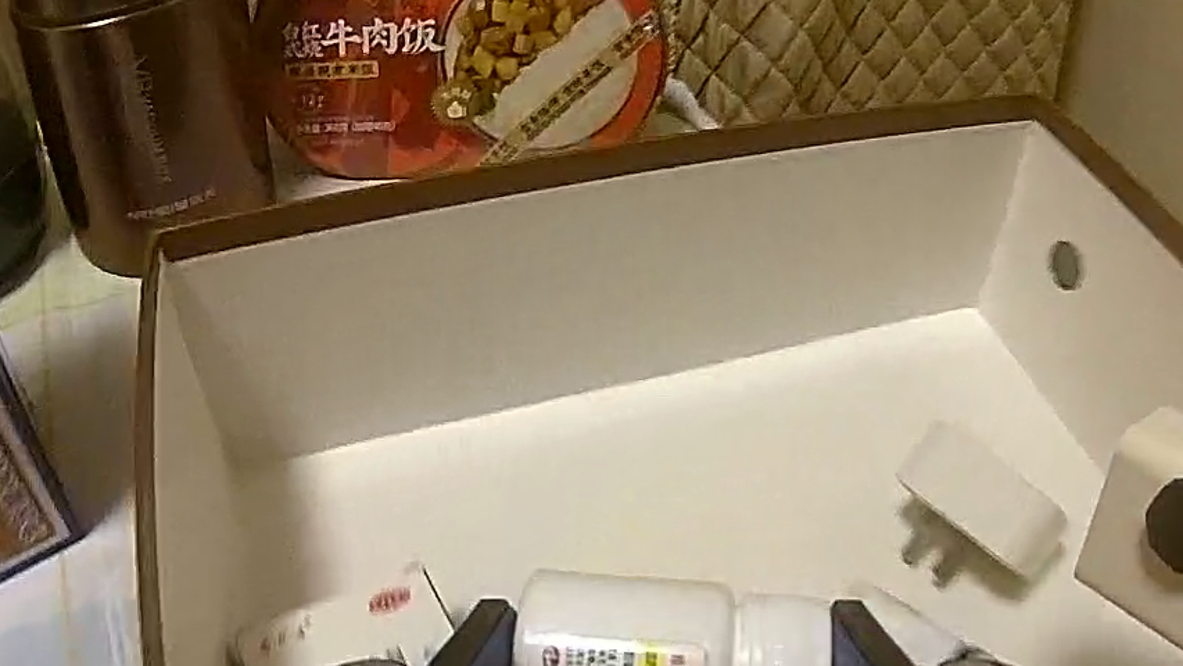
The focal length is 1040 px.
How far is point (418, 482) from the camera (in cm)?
38.0
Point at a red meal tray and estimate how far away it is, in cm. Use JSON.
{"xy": [461, 43], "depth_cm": 48.3}
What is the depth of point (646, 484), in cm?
38.9
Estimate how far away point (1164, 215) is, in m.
0.346
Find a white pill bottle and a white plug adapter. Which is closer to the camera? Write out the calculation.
White pill bottle: pixel (667, 663), depth ≈ 13.6 cm
White plug adapter: pixel (979, 516), depth ≈ 33.7 cm
Depths: 13.6 < 33.7
Closer to the camera: white pill bottle
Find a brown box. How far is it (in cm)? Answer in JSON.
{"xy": [1147, 225], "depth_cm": 35.3}
